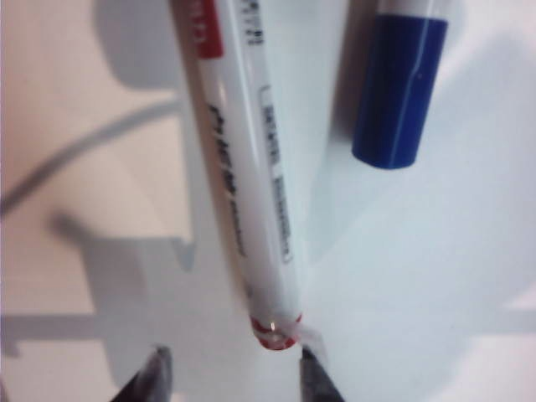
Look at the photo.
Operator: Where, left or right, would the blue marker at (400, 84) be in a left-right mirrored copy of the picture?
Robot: left
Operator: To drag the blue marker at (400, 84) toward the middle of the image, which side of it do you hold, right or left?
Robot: left
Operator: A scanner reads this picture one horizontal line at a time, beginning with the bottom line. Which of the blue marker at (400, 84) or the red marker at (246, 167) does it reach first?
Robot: the red marker
